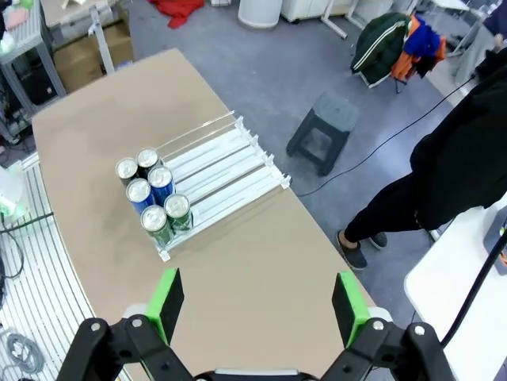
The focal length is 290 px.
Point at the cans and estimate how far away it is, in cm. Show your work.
Position in the image: (150, 198)
Opposite edges: (130, 201), (150, 188)
Size in the image = √((150 − 130)² + (201 − 188)²) = 24 px
Actual size ≈ 4.8 cm
Depth = focal length × actual size / size in the image = 290 × 4.8 / 24 = 58.0 cm
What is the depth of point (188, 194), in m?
0.71
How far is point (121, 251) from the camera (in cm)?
64.1
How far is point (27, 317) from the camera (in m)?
0.63
